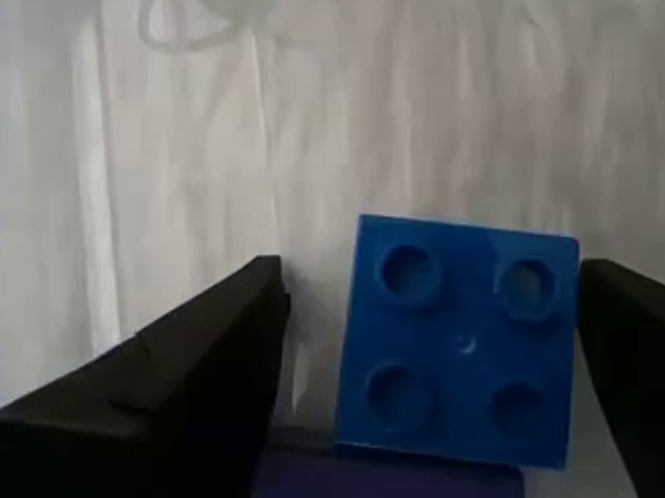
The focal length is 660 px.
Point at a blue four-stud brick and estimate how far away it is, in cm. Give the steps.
Pixel: (459, 343)
Endpoints: (449, 458), (475, 227)
Apparent size = √((475 - 449)² + (458 - 227)²) = 232 px
Real size ≈ 3.1 cm
Distance = focal length · real size / apparent size = 660 · 3.1 / 232 = 8.8 cm
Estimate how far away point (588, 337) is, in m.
0.099
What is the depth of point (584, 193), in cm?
11.2
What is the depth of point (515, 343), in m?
0.088
